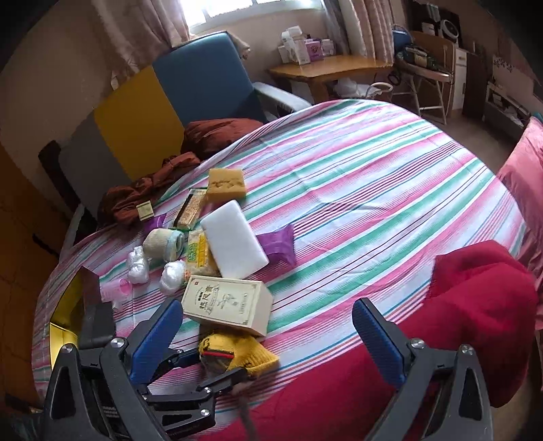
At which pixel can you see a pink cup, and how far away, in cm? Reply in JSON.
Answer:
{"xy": [117, 288], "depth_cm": 30.0}

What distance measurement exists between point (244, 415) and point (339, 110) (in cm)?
65.8

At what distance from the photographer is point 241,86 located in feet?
2.569

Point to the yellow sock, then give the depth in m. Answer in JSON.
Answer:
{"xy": [250, 349], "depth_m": 0.195}

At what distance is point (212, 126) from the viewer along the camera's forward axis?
2.043 feet

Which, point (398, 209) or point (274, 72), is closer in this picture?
point (398, 209)

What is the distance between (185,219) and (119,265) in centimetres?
20.4

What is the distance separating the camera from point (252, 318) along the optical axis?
19.4 centimetres

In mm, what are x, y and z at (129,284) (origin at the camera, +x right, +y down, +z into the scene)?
(-266, 93, 333)

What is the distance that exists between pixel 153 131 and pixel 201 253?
0.832 m

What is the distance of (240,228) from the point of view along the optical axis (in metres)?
0.260

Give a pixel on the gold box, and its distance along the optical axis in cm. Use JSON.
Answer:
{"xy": [226, 302], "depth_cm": 21.2}

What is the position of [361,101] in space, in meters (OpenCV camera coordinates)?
(0.273, -0.387, 0.461)

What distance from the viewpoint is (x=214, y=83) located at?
740mm

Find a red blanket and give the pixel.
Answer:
(475, 305)

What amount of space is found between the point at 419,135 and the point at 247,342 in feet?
1.728

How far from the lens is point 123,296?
1.002 ft

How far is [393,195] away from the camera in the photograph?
0.925 ft

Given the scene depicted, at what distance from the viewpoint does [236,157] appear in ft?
1.516

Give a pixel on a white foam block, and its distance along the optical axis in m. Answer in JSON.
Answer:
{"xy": [235, 242], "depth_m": 0.256}

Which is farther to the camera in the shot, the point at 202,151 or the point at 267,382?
the point at 202,151

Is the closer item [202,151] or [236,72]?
[202,151]
